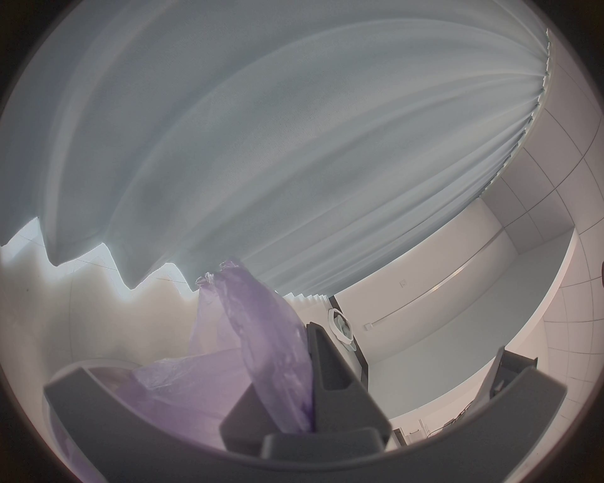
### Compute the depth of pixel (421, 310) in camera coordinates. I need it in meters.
Maybe 1.670 meters.

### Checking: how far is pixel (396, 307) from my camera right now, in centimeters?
Its depth is about 180.9 centimeters.

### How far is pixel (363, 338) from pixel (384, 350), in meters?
Close to 0.326 meters.

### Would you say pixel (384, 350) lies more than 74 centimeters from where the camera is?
Yes

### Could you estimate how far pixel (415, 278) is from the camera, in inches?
70.4 inches from the camera.

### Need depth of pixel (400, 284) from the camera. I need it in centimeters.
It's roughly 184.9 centimeters from the lens.

